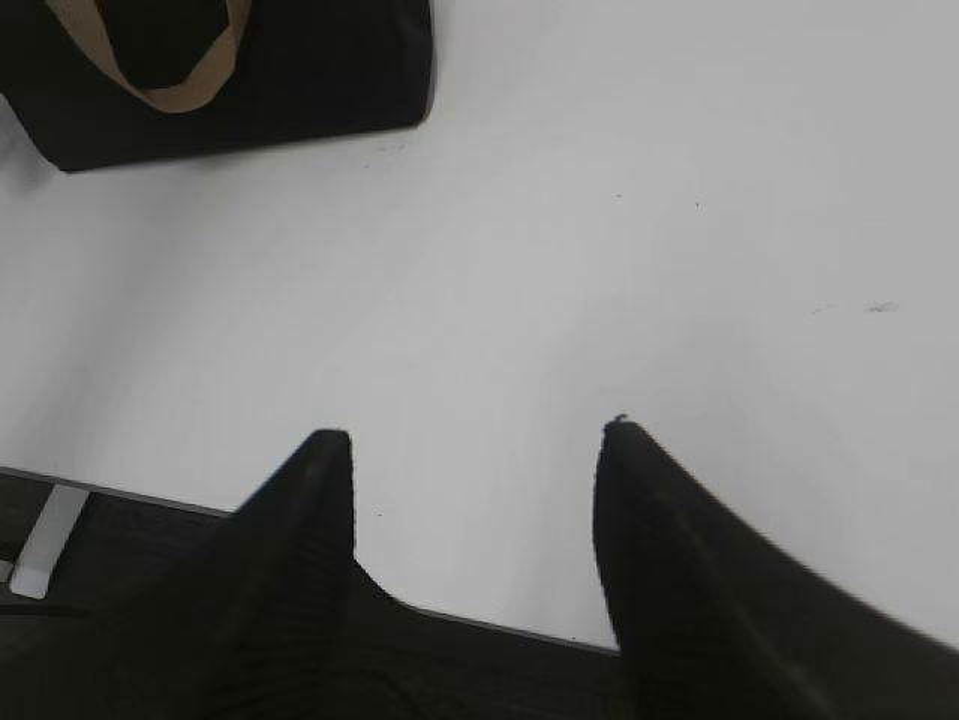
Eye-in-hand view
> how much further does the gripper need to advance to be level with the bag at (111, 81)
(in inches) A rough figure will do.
14 in.
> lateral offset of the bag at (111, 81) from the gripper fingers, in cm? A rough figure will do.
Left by 20 cm.
